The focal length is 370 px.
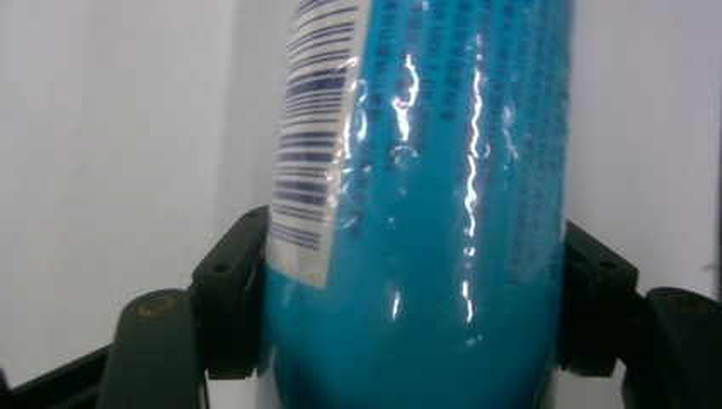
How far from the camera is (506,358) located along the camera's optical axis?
63 millimetres

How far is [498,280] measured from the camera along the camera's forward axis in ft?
0.203

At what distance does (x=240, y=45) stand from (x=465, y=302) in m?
0.100

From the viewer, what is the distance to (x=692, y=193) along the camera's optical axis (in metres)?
0.113

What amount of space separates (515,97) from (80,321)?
127 millimetres

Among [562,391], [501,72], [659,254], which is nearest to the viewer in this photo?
[501,72]

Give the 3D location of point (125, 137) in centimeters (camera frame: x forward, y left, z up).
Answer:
(11.1, 7.1, 2.0)

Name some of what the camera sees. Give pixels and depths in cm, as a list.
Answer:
- barcode label (310, 135): 6.9 cm

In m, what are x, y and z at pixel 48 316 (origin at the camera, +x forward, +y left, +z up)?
(0.106, 0.090, -0.032)

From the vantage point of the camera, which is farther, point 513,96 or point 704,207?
point 704,207

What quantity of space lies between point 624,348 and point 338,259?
0.193ft

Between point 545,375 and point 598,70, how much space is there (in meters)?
0.097

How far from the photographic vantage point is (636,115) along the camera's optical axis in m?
0.115

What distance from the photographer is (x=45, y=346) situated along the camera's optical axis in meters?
0.105

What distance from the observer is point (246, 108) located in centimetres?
11.2

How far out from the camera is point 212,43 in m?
0.114

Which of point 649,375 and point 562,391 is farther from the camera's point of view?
point 562,391

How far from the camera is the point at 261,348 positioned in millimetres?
78
